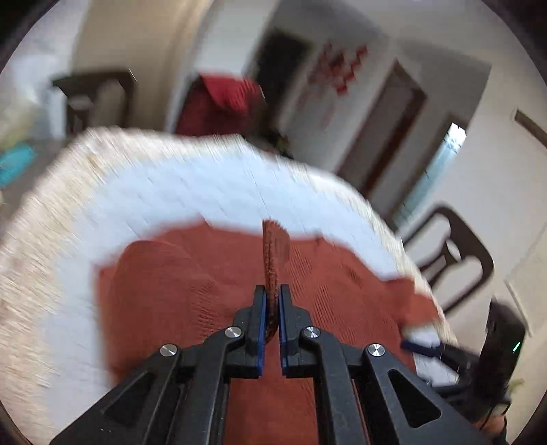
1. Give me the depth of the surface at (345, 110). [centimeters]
199.0 centimeters
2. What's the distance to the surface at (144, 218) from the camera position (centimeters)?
22.5 centimeters
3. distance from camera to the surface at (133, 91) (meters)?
0.423 meters
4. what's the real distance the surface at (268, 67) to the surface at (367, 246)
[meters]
3.435 meters
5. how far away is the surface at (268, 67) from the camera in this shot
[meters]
2.537 meters
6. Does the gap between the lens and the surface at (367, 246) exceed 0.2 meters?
Yes
